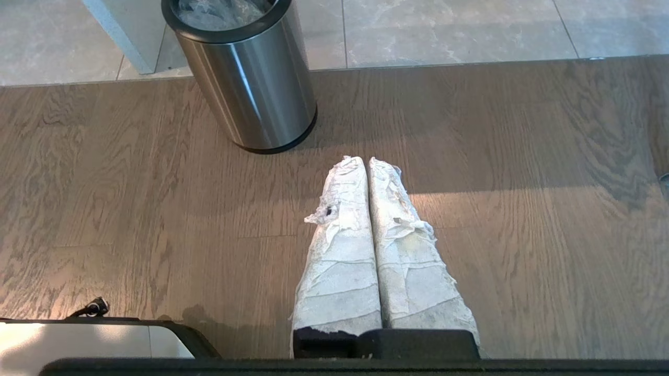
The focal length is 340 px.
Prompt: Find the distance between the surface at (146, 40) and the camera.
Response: 85.8cm.

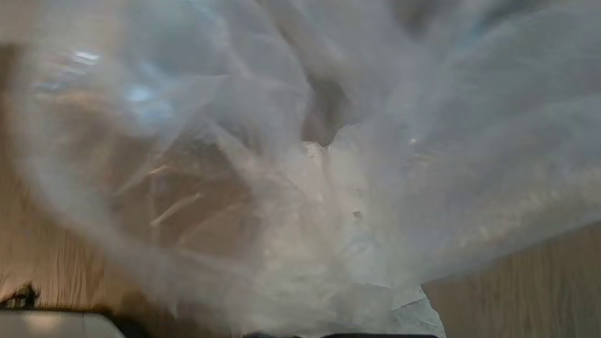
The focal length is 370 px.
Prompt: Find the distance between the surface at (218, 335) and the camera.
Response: 60.4cm.

